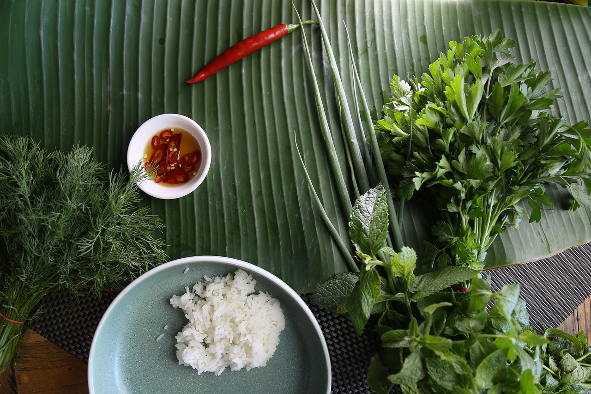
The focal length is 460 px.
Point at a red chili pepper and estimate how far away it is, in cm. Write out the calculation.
Location: (246, 49)
Edge pixels: (187, 81), (313, 21)
Size in the image = sqrt((313 - 187)**2 + (81 - 21)**2) = 140 px
Physical size ~ 12.7 cm
Distance from the camera = focal length * physical size / size in the image = 460 * 12.7 / 140 = 41.7 cm
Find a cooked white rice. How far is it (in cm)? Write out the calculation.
Location: (228, 324)
Edge pixels: (176, 336), (282, 313)
Size in the image = sqrt((282 - 176)**2 + (336 - 313)**2) = 108 px
Physical size ~ 9.5 cm
Distance from the camera = focal length * physical size / size in the image = 460 * 9.5 / 108 = 40.5 cm
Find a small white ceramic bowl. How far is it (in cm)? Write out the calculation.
Location: (147, 137)
Edge pixels: (158, 115), (181, 196)
Size in the image = sqrt((181 - 158)**2 + (196 - 115)**2) = 84 px
Physical size ~ 7.4 cm
Distance from the camera = focal length * physical size / size in the image = 460 * 7.4 / 84 = 40.5 cm
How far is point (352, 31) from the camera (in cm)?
43.8
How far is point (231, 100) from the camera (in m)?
0.426
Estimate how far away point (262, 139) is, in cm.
42.3
